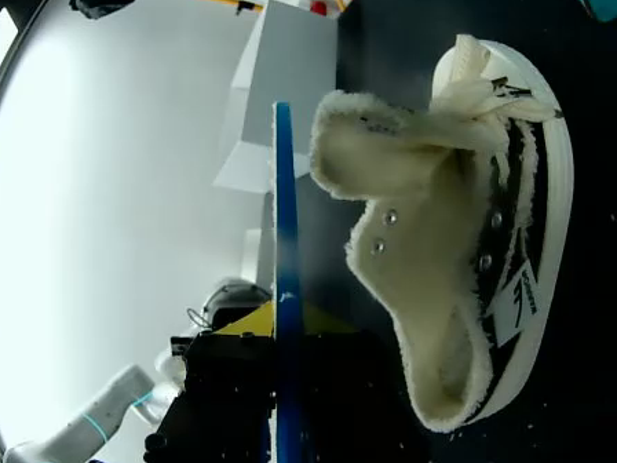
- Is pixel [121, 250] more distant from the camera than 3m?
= No
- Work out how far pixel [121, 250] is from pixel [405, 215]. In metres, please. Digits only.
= 1.599
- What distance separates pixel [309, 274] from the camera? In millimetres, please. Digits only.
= 459
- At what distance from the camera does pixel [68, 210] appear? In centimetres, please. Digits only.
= 121.0
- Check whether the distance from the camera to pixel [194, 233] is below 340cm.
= Yes
